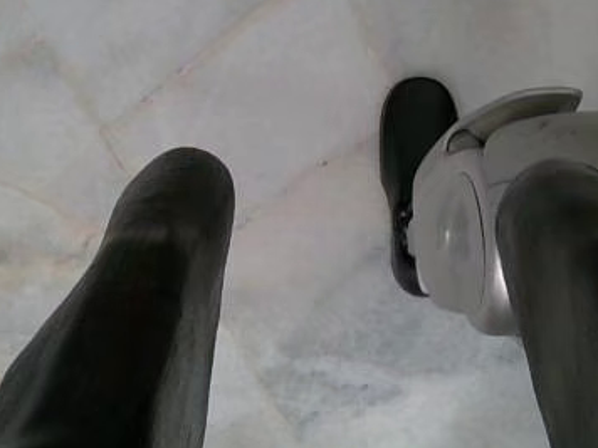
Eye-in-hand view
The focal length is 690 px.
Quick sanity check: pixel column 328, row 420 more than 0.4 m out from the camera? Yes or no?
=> yes
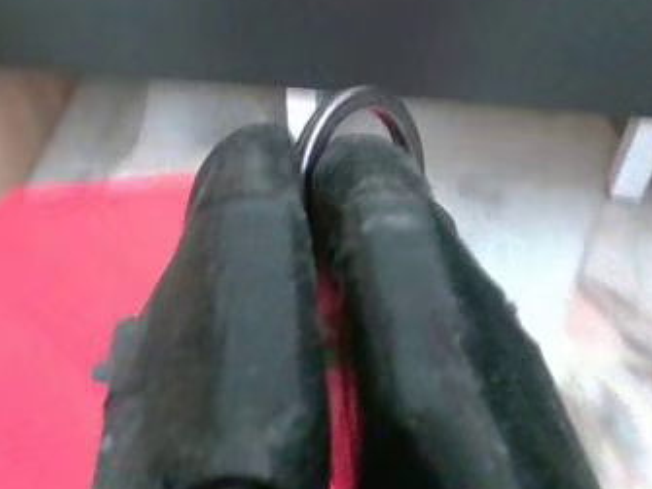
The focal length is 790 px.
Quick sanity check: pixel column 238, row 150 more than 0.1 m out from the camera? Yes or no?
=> no
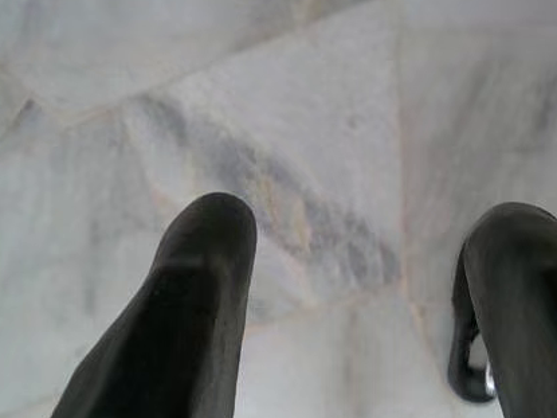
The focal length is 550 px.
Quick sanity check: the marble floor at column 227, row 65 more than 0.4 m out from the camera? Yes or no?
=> yes
